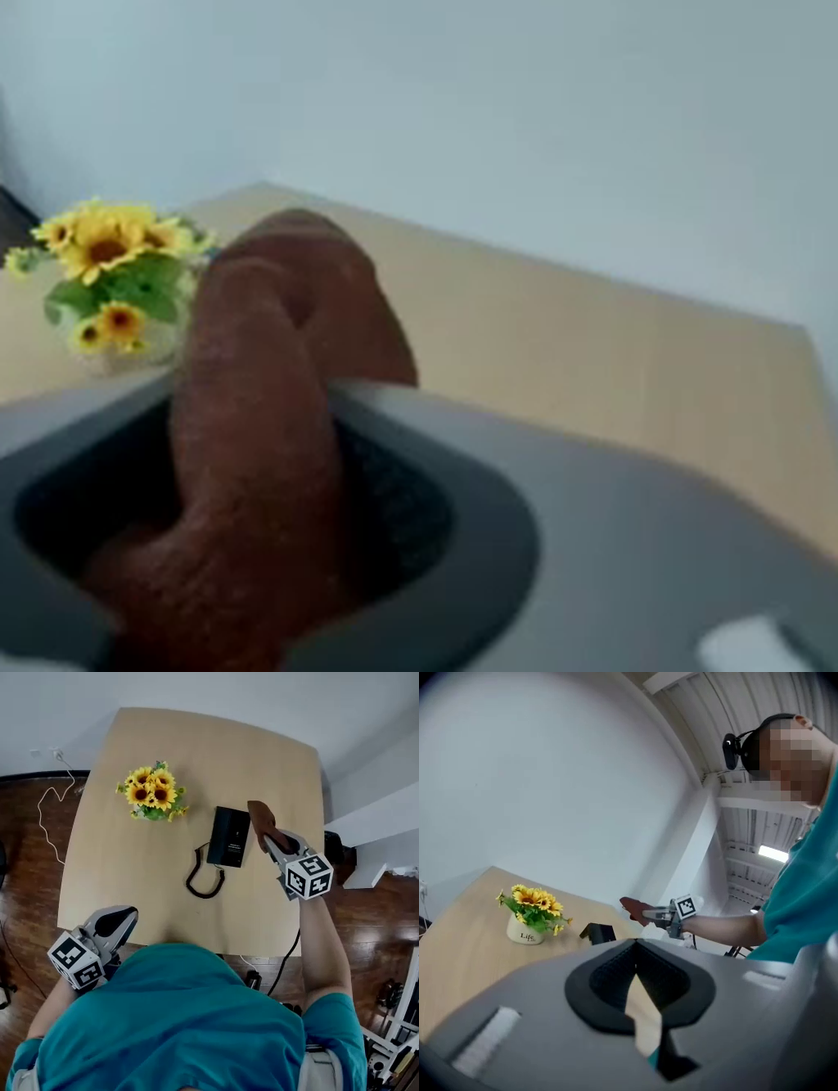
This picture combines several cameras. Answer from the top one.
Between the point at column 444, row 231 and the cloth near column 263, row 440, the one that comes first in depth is the cloth near column 263, row 440.
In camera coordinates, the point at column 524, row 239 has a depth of 70.7 cm.
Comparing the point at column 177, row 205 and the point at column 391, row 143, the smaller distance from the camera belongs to the point at column 391, row 143.
